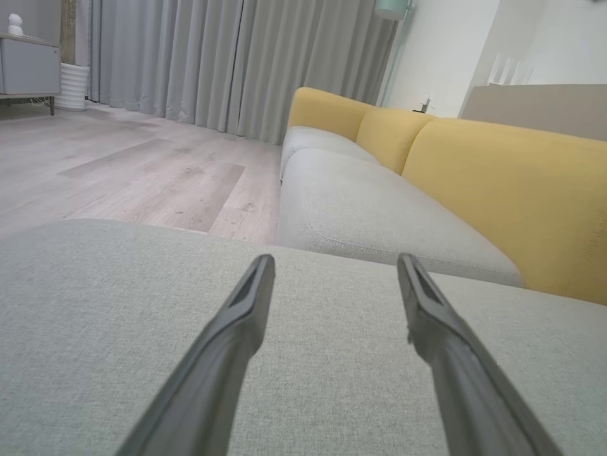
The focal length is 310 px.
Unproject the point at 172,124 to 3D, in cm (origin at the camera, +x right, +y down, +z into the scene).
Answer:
(-129.5, -103.0, 324.1)

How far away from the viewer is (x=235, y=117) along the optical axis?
3.475 metres

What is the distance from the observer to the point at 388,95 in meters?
3.102

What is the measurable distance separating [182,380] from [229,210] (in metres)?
1.453

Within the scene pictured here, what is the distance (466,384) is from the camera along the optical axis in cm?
5.8

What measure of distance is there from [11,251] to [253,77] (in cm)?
341.8

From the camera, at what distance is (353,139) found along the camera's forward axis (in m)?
2.718

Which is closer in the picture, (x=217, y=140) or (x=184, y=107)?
(x=217, y=140)

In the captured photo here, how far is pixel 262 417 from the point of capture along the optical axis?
0.192 metres

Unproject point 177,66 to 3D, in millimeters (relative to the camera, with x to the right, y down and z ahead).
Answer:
(-1253, -1615, 3258)

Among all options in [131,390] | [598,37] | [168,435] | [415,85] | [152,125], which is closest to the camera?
[168,435]

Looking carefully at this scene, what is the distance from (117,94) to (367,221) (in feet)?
11.740

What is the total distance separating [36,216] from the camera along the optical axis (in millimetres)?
1067

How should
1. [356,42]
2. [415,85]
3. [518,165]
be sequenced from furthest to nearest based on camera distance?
[356,42]
[415,85]
[518,165]

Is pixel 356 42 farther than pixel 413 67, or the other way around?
pixel 356 42

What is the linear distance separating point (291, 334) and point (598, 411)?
0.284 meters

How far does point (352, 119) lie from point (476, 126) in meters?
1.644

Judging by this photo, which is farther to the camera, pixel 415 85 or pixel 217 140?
pixel 217 140

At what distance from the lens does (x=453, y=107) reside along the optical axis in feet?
5.915

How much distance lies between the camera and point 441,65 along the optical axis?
6.772 feet

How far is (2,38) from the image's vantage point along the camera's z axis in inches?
71.11

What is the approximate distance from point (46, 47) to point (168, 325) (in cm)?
275.9

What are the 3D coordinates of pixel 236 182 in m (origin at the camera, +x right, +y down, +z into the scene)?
(-0.393, -0.268, 1.898)
